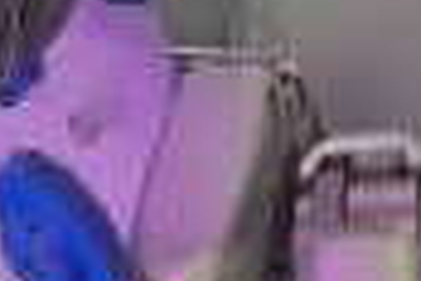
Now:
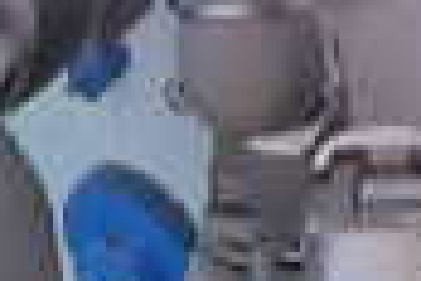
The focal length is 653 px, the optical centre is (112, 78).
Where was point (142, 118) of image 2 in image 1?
[53, 113]
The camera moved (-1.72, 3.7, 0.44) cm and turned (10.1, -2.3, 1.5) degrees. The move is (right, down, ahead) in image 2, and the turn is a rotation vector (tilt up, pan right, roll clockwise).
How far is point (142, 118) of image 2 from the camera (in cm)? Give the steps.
In image 1: (53, 113)
Lens distortion: too large to triangulate
Depth ≈ 20.2 cm
